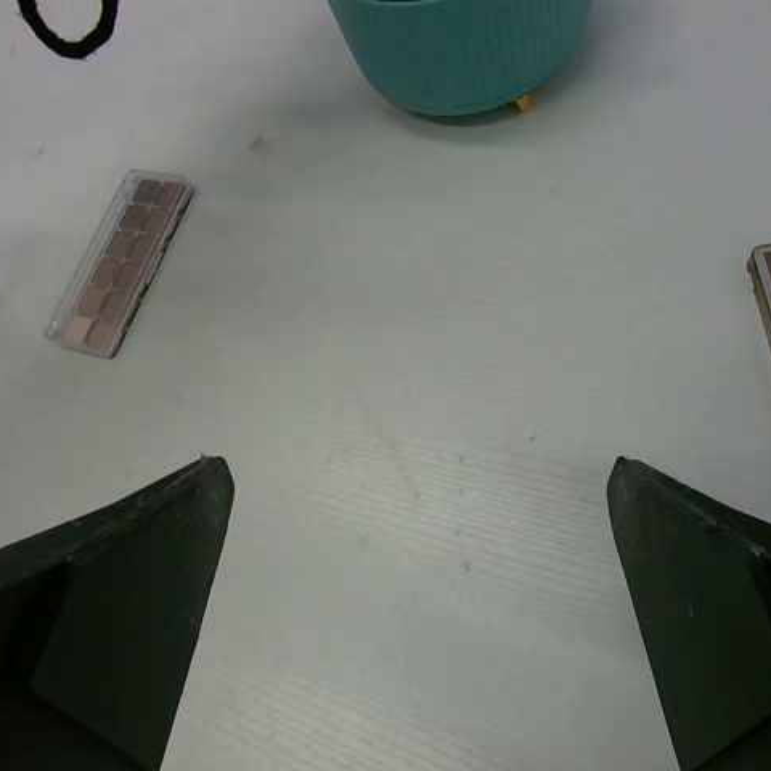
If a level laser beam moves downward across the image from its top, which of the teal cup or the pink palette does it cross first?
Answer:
the teal cup
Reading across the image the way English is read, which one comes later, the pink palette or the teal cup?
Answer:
the teal cup
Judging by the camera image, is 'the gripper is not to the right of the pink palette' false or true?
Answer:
false
